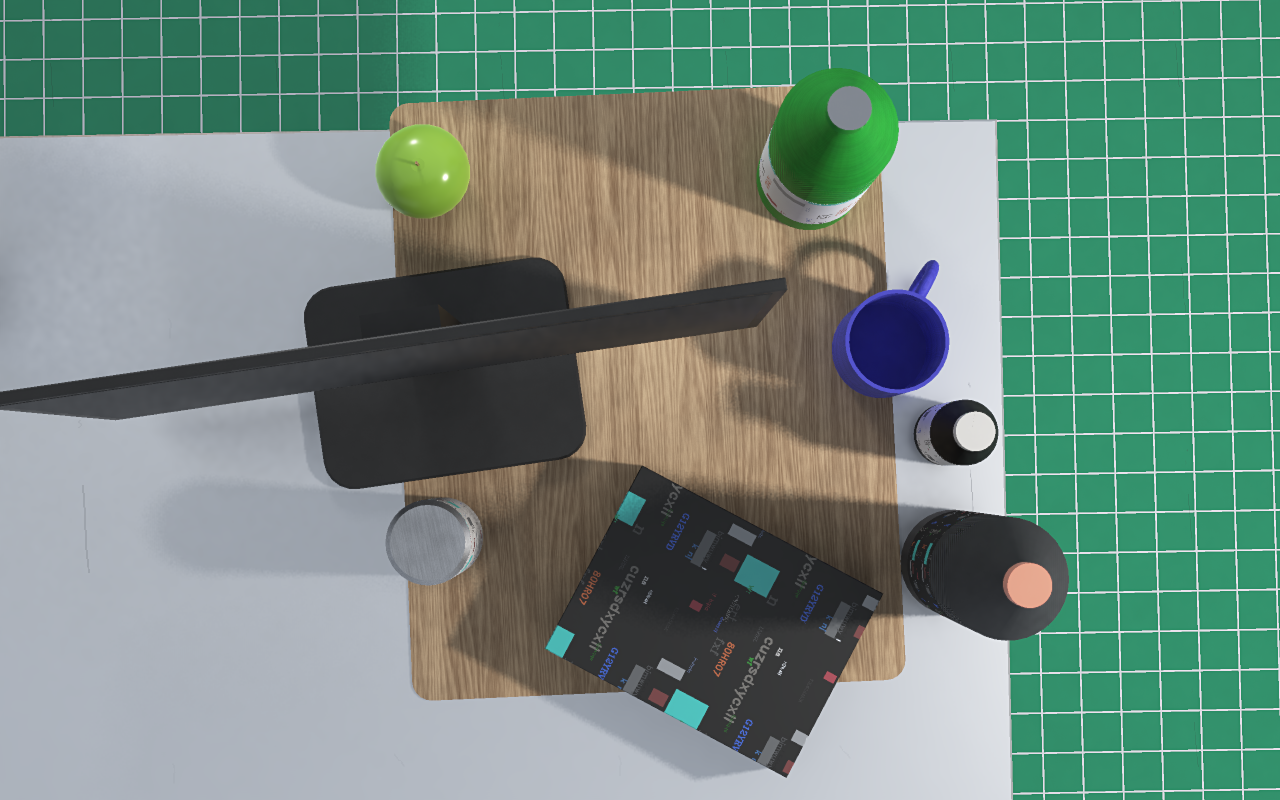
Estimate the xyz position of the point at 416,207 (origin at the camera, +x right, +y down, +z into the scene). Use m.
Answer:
(-0.181, -0.156, 1.541)

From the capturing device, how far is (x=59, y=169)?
1.600 m

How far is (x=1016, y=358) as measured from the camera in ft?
7.641

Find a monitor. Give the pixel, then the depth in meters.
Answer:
(429, 406), 1.581 meters

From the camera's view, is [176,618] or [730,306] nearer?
[730,306]

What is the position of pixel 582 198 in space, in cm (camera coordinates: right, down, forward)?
(-4.8, -16.9, 159.8)

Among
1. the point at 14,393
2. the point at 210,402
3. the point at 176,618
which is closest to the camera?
the point at 14,393

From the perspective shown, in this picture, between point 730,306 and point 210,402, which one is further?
point 210,402

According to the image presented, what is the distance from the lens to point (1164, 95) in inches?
92.15

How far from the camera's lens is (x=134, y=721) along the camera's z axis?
1.583 metres

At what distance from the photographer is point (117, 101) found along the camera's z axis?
234.0 cm

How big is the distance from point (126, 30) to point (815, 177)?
127.7cm

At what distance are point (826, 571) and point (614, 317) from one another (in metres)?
0.405

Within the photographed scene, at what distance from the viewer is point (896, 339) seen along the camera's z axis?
159.0 centimetres

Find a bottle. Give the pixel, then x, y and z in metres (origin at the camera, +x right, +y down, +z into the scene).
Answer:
(826, 147), at (0.130, -0.176, 1.326)

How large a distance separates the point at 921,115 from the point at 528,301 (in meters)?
0.913

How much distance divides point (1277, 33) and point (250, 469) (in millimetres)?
1434

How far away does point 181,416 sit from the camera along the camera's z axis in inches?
62.69

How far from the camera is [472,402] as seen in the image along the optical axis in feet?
5.189
